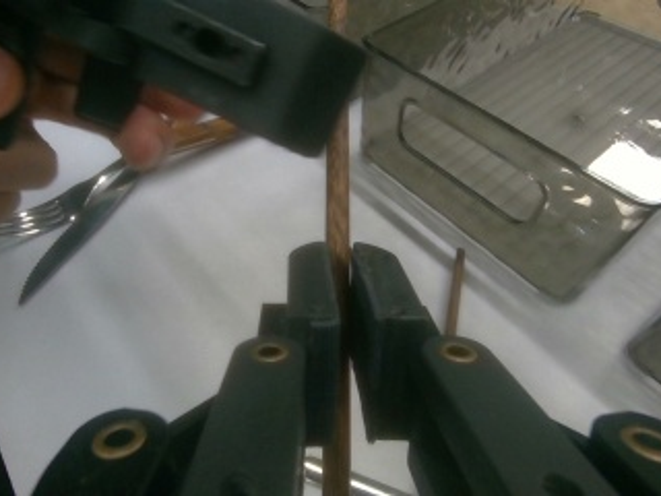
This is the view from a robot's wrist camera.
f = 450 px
1. The surface at x=507, y=71 — depth, in mm? No need to be exact.
Approx. 339 millimeters.
2. Need depth of the surface at x=633, y=377 from the camera. In mm, please. No need to be exact.
Approx. 209 millimeters.
3. Which one is more distant from the lens: the surface at x=44, y=275 or the surface at x=184, y=60?
The surface at x=44, y=275.
4. Estimate the true distance between the surface at x=315, y=350 and the surface at x=412, y=50. In mm, please. No need to be exact.
Approx. 236 millimeters.
